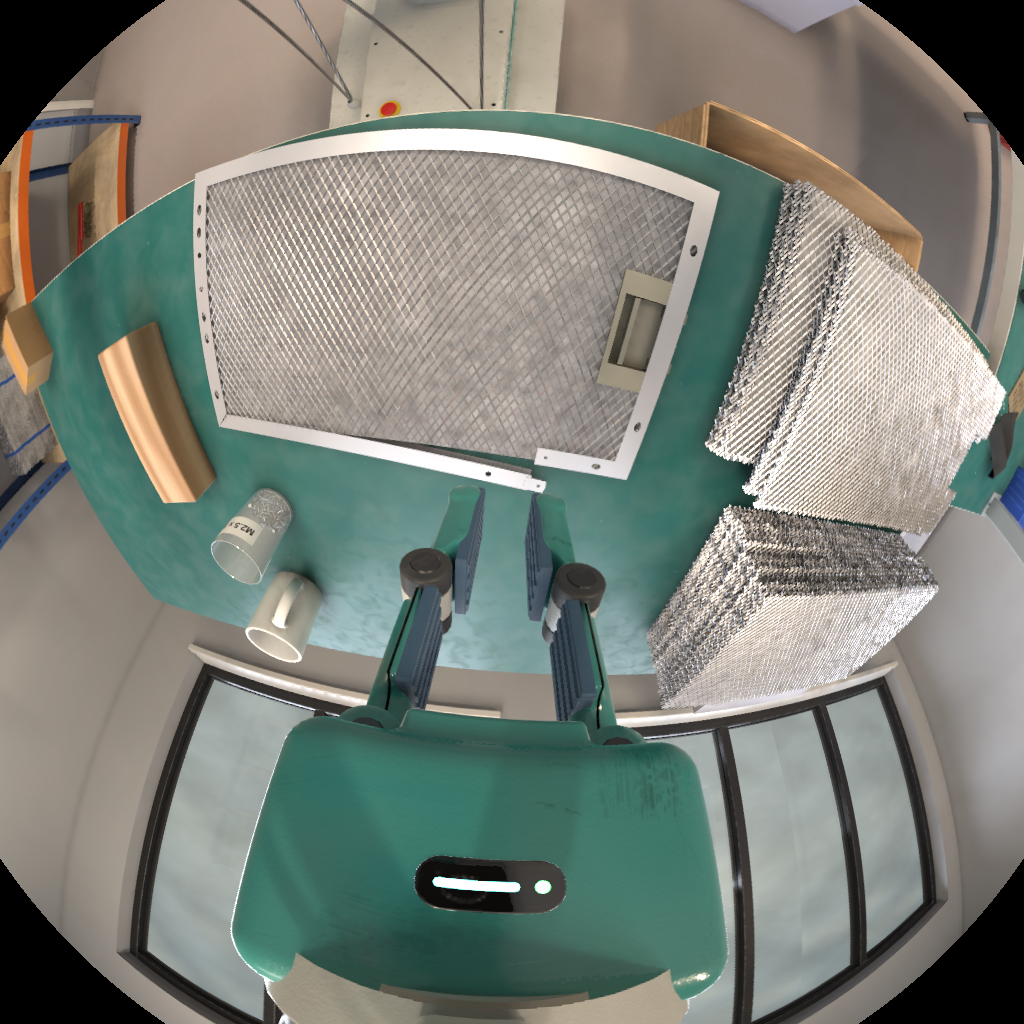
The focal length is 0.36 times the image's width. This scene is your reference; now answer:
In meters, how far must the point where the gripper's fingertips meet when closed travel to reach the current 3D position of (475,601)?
0.318

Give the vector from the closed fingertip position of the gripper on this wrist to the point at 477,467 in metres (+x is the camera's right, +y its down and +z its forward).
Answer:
(-0.025, -0.046, 0.166)

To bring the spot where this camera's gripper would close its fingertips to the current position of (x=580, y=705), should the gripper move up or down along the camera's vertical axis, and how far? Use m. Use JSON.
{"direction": "down", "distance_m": 0.033}

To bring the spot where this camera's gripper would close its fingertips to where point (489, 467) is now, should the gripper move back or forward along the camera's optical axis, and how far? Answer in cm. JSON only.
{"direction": "forward", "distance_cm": 16.5}

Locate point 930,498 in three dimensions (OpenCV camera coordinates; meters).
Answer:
(0.509, -0.016, 0.244)

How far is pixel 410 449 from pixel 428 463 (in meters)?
0.019

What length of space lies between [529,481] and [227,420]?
0.953 feet

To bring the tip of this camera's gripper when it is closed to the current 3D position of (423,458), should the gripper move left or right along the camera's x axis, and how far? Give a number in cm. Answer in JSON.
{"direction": "left", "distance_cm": 7.0}

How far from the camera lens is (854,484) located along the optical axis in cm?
24.6

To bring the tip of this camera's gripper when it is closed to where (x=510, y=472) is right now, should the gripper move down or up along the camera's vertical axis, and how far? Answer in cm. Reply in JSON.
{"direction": "up", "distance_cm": 4.2}

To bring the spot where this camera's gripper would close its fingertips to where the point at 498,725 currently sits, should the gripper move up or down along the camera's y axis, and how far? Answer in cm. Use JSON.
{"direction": "down", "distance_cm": 2.7}

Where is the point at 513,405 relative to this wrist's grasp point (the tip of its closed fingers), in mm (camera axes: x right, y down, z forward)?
(4, -88, 132)

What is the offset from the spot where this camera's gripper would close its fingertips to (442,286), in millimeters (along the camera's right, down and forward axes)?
(-43, -158, 76)

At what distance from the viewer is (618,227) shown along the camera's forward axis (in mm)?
180

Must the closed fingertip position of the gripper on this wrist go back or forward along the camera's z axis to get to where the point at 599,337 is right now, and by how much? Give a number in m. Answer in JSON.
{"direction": "forward", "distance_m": 0.094}

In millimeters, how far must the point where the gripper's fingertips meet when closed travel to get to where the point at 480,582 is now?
287

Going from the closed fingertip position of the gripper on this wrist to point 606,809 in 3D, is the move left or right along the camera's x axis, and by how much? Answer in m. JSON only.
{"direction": "right", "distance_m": 0.016}

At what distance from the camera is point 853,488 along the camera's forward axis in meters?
0.248

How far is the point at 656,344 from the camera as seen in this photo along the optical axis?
0.228 meters
